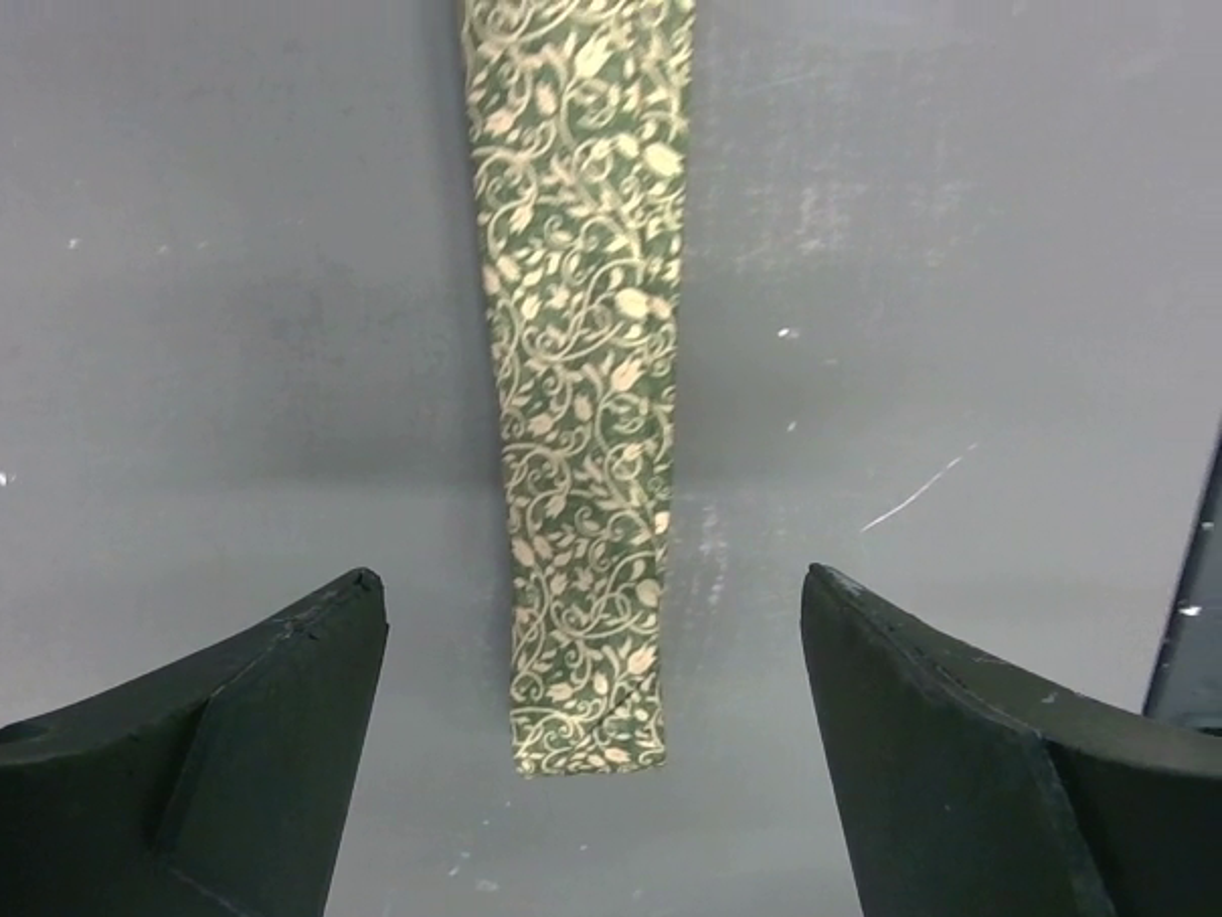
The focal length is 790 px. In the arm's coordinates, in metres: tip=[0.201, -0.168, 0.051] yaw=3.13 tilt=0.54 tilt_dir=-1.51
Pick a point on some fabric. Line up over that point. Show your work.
Fabric: at (577, 81)
Spot straight below the gripper: (592, 563)
Gap right in the image ≈ -0.003 m
Gap up in the image ≈ 0.089 m
Image right, in the arm's axes = (cos(yaw), sin(yaw)) = (cos(3.13), sin(3.13)) = (-1.000, 0.012)
Image up, in the arm's axes = (-sin(yaw), cos(yaw)) = (-0.012, -1.000)
Move = gap right × image right + gap up × image up = -0.003 × (-1.000, 0.012) + 0.089 × (-0.012, -1.000) = (0.002, -0.089) m
Goal = tip + move = (0.201, -0.168) + (0.002, -0.089) = (0.203, -0.257) m
Distance to move = √(0.002² + (-0.089)²) = 0.089 m
Lined up before moving (within 0.02 m)? 0.089 ≥ 0.02, so no
